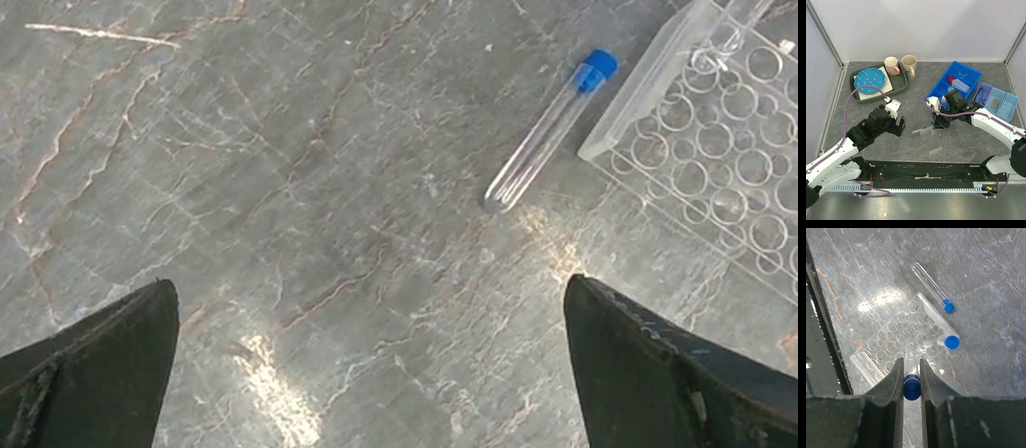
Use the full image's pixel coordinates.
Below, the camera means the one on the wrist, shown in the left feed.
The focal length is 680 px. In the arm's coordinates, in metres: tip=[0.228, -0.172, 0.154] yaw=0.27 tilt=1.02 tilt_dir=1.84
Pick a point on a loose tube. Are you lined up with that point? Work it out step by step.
Loose tube: pixel (550, 126)
Spot straight below the gripper: (374, 302)
Offset right in the image ≈ 0.077 m
Offset up in the image ≈ 0.075 m
Image right, in the arm's axes = (cos(yaw), sin(yaw)) = (cos(0.27), sin(0.27)) = (0.964, 0.267)
Image up, in the arm's axes = (-sin(yaw), cos(yaw)) = (-0.267, 0.964)
Move = offset right * image right + offset up * image up = 0.077 * (0.964, 0.267) + 0.075 * (-0.267, 0.964) = (0.054, 0.093) m
Goal = tip + move = (0.228, -0.172) + (0.054, 0.093) = (0.282, -0.079) m
Length of the move = sqrt(0.054^2 + 0.093^2) = 0.108 m
Lined up (within 0.02 m)? 0.108 >= 0.02, so no
